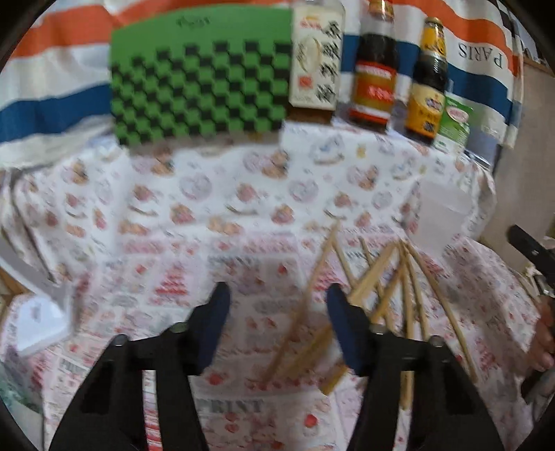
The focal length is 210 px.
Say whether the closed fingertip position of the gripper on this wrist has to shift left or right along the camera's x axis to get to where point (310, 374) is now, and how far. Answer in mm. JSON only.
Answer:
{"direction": "right", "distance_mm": 29}

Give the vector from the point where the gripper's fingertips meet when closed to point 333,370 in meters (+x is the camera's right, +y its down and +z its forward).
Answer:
(0.048, 0.082, 0.016)

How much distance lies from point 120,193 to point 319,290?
0.265 meters

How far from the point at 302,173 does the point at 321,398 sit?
23.5cm

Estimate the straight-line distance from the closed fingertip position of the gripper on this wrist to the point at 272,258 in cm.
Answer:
12.5

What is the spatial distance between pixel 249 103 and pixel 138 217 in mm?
196

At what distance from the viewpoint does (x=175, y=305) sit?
18.9 cm

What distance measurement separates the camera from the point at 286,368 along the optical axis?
0.487ft

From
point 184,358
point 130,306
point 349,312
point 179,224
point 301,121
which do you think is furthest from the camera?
point 179,224

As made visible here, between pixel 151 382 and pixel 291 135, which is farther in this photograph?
pixel 291 135

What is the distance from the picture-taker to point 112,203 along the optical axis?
0.702 ft

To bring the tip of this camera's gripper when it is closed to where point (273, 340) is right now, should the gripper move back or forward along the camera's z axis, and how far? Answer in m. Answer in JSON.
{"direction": "forward", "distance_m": 0.040}

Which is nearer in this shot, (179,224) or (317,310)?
(317,310)

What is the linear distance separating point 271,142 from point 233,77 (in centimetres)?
8.5

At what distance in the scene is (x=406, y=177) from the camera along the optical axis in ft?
0.908

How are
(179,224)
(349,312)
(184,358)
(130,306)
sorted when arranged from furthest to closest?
(179,224)
(130,306)
(349,312)
(184,358)

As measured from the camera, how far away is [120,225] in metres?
0.234

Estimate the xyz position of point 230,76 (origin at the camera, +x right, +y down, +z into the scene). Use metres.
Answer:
(-0.040, -0.137, 0.149)

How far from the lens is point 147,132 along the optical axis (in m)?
0.164

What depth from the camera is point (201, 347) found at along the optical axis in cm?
6.9

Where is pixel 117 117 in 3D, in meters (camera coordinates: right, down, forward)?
(-0.156, -0.113, 0.143)

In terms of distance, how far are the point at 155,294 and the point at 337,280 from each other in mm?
203

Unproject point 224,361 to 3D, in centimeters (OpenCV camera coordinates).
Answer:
(-4.3, 10.8, 14.9)

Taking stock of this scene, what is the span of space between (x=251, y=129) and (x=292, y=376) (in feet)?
0.728

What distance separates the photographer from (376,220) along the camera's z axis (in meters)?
0.319

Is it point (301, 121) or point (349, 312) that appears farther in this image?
point (301, 121)

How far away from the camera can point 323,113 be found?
0.233 m
